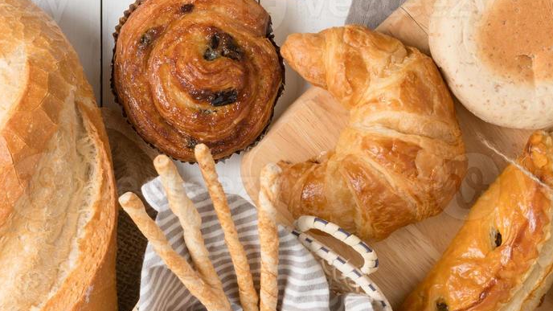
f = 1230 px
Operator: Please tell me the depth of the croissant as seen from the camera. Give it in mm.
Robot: 650mm
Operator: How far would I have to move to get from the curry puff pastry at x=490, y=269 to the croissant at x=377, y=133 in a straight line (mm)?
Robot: 90mm
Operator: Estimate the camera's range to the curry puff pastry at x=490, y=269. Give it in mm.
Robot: 638mm
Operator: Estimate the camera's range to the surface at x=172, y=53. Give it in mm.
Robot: 661mm
